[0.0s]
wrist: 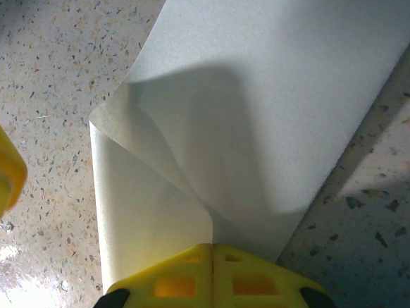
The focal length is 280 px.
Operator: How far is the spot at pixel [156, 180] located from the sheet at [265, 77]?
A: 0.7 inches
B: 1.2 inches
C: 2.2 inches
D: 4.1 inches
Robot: C
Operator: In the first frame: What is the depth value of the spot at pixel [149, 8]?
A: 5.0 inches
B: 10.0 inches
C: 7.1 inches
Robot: A
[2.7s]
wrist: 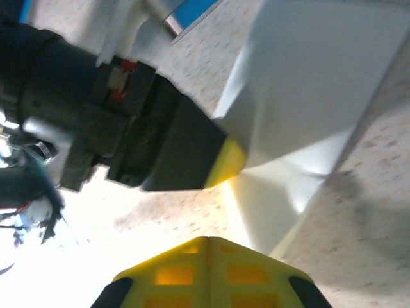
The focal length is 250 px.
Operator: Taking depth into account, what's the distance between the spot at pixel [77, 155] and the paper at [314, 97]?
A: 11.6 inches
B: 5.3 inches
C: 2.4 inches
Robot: B
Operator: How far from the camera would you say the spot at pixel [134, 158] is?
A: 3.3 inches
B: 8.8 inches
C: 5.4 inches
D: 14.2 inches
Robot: C
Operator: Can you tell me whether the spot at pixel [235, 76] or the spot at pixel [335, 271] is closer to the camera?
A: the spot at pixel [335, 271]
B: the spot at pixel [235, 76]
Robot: A
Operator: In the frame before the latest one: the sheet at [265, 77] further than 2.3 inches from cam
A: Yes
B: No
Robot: A
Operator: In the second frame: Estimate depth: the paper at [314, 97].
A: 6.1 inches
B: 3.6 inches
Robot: A
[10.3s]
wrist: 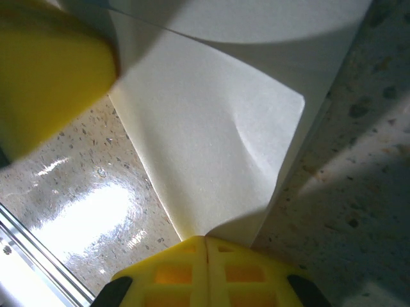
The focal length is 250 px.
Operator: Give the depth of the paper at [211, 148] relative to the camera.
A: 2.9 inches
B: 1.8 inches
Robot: A
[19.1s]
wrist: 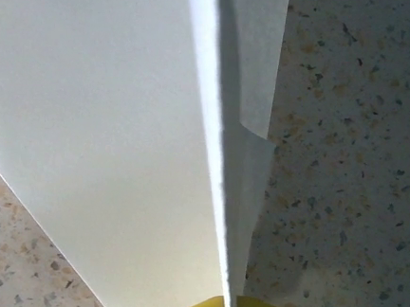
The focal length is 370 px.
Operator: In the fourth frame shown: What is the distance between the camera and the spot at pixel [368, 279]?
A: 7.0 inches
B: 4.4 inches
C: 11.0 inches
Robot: B
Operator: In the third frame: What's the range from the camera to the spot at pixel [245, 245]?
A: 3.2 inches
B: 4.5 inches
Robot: A
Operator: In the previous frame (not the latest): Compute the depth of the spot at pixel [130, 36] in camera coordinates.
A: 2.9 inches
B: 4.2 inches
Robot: A
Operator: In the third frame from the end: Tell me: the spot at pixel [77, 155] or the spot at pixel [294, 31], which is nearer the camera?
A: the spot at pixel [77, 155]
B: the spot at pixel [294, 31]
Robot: A
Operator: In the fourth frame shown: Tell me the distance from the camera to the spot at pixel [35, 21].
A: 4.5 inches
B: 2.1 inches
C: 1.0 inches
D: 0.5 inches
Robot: A
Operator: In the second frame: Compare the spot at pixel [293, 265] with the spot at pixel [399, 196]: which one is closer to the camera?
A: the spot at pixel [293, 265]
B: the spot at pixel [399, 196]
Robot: B
